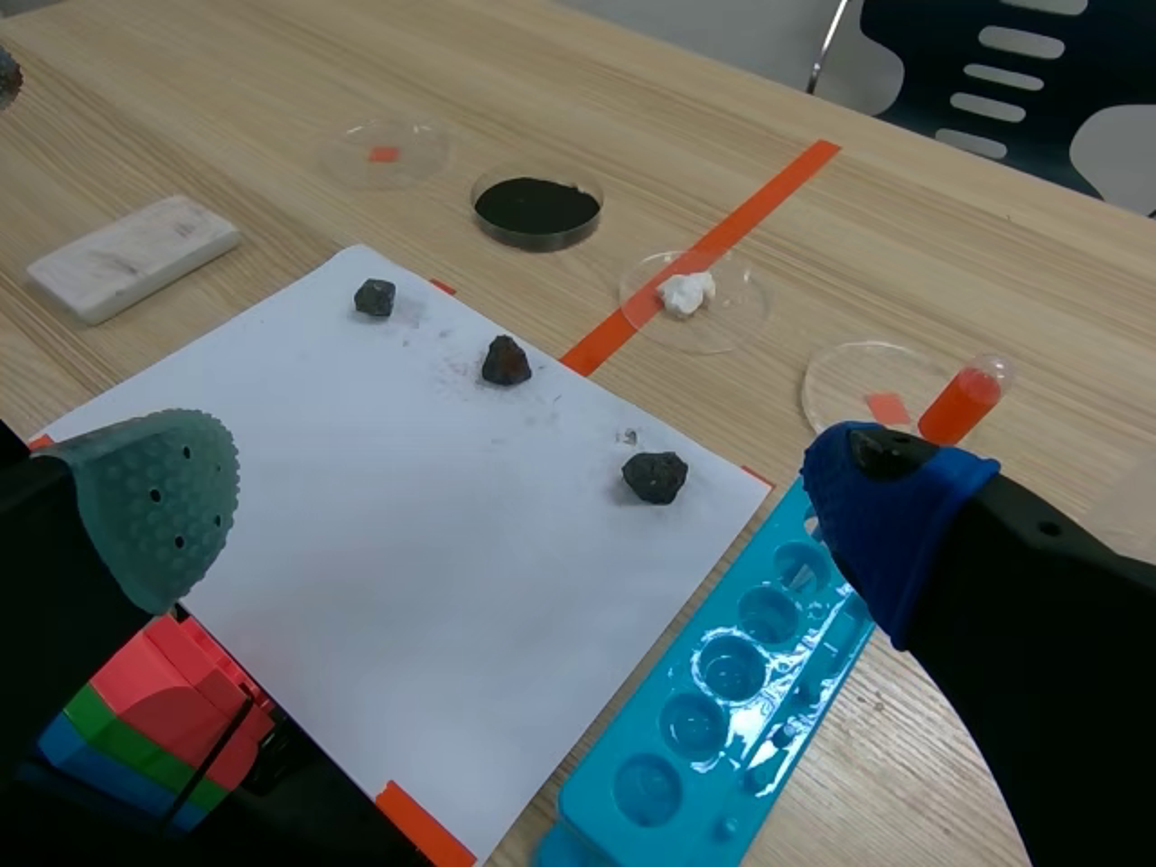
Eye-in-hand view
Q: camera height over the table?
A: 283 mm
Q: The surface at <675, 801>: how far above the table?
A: 71 mm
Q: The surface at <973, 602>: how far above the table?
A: 209 mm
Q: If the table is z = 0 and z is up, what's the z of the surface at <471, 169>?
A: 0 mm
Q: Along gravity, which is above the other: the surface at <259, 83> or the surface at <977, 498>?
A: The surface at <977, 498>
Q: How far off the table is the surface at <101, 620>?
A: 200 mm
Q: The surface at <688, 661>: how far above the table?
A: 73 mm
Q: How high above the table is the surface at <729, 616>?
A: 73 mm
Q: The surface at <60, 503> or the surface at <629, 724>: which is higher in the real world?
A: The surface at <60, 503>
